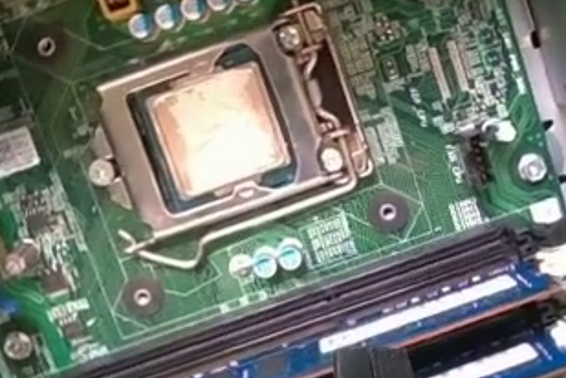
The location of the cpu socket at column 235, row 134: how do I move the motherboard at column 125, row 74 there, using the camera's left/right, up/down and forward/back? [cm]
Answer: Right: 3.0 cm, down: 1.7 cm, back: 0.0 cm.
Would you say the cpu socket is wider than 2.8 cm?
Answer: Yes.
